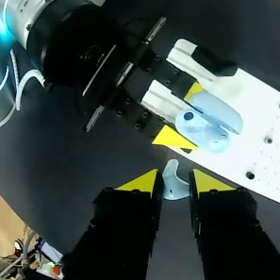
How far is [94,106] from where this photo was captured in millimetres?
180

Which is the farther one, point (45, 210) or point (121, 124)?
point (45, 210)

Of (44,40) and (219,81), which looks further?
(219,81)

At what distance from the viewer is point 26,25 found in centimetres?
15.3

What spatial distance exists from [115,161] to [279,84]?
0.957ft

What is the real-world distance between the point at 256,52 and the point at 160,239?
354mm

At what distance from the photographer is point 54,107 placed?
1.101 ft

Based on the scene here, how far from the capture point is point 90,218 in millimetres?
336

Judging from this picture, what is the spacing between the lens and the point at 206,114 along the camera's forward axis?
0.144m

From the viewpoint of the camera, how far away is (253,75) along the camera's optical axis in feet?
0.859

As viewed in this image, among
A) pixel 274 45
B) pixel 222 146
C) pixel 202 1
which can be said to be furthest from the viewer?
pixel 202 1

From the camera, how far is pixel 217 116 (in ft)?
0.457

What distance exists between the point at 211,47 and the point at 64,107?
26.8cm

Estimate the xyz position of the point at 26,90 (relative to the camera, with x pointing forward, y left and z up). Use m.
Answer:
(0.350, 0.235, 0.085)

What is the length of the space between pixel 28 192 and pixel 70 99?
0.717ft

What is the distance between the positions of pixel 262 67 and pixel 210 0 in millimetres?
152

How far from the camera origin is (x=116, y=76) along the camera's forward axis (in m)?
0.172

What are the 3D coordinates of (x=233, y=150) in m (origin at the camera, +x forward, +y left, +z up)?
(0.271, -0.135, -0.019)

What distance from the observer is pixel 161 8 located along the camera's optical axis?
28.9cm

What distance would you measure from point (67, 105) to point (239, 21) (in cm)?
33.0

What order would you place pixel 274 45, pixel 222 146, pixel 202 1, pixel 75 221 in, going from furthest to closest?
pixel 75 221, pixel 202 1, pixel 274 45, pixel 222 146

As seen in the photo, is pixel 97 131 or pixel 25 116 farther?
pixel 25 116

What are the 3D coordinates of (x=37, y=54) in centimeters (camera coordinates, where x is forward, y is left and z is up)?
(12.0, 7.6, 5.4)
